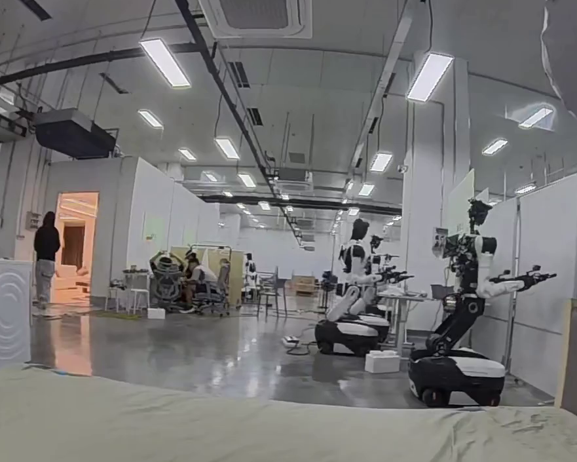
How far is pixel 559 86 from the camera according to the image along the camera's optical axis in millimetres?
1186

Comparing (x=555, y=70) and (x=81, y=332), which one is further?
(x=81, y=332)

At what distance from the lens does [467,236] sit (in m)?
2.518

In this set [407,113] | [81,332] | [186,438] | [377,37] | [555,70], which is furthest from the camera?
[407,113]

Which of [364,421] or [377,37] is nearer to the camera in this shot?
[364,421]

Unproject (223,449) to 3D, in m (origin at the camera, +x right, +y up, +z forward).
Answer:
(-0.144, -0.439, 0.666)

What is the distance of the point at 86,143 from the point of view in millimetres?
6861

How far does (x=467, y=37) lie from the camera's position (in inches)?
222.21

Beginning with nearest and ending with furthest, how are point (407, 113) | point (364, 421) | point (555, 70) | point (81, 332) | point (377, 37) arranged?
point (364, 421)
point (555, 70)
point (81, 332)
point (377, 37)
point (407, 113)

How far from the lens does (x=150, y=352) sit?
3750 mm

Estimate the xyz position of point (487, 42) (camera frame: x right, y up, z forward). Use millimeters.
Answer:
(3378, 3548, 5604)

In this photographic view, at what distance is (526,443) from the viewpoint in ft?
2.215

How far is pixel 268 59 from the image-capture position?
739.9 centimetres

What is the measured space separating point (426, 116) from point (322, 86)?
2228 millimetres

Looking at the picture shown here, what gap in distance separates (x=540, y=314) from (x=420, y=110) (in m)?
5.064

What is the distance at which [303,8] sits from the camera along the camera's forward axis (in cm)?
321.4

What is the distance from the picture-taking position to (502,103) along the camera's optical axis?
692.3 centimetres

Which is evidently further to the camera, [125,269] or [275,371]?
[125,269]

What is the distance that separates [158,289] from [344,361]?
428.7 cm

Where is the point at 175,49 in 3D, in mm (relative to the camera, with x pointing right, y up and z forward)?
(-1523, 2450, 4559)

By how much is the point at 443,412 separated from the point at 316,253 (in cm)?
708.4

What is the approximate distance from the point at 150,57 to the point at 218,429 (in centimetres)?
476.5

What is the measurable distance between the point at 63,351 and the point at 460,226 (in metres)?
4.582
